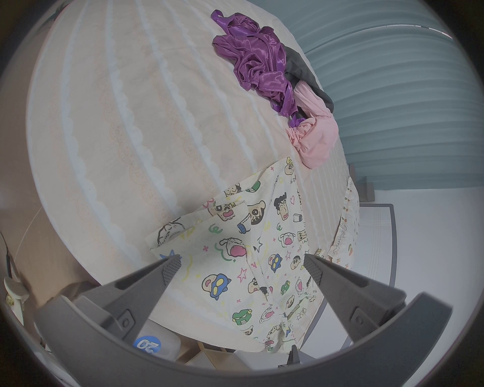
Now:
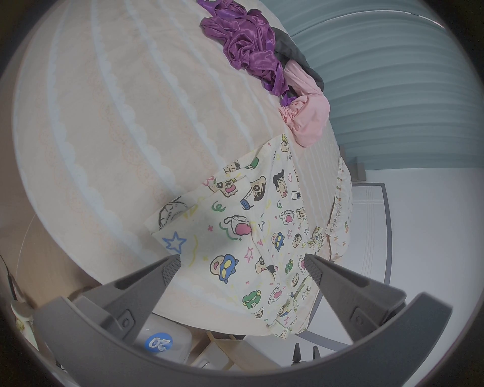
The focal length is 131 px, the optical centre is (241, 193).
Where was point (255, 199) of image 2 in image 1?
[253, 223]
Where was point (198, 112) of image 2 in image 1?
[203, 135]
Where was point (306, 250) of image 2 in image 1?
[305, 272]
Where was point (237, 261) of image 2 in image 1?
[229, 280]
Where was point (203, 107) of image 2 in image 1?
[208, 130]
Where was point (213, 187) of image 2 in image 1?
[212, 209]
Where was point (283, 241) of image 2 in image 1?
[281, 263]
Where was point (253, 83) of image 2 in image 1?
[262, 104]
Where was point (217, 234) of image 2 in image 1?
[212, 254]
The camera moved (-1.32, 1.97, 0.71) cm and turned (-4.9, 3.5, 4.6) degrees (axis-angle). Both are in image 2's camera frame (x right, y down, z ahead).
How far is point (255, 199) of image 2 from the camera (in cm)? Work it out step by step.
In image 1: (253, 223)
Lens distortion: small
Without the rotation = (253, 223) rotated by (4.9, -3.5, -4.6) degrees = (247, 211)
Shift in y = 211 − 199 = 12 px
Pixels from centre = 211 − 193 = 18 px
Depth = (focal length × move down − pixels from centre × move ahead) ÷ shift = (131 × 1.97 − 18 × 0.71) ÷ 12 = (258.07 − 12.78) ÷ 12 = 245.29 ÷ 12 = 20.4 cm
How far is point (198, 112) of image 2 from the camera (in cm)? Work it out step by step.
In image 1: (203, 135)
Lens distortion: too large to triangulate
Depth ≈ 16.4 cm
